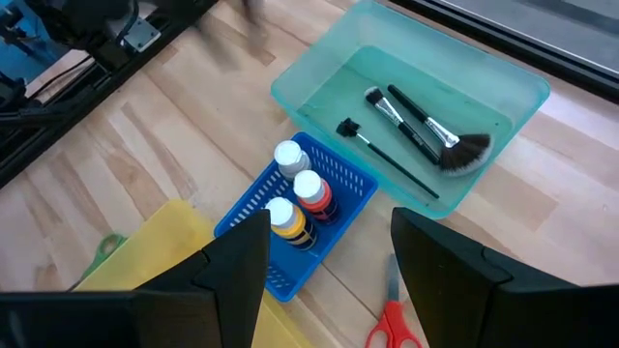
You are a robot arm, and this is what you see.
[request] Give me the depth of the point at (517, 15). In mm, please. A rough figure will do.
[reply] 409 mm
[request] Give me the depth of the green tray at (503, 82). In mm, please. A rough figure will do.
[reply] 348 mm
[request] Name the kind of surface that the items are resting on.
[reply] A light wood-patterned surface
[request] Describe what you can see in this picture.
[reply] A teal tray with three dark-handled brushes sits near a blue basket holding three small bottles with white caps. A yellow container, a pair of red-handled scissors and a partly hidden green-handled item are also in view. Black gripper fingers show at the bottom edge, and there is dark equipment in the upper left.
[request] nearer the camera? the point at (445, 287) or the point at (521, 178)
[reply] the point at (445, 287)
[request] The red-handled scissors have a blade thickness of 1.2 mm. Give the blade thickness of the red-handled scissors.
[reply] 1.2 mm
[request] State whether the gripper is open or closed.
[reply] The gripper is open.
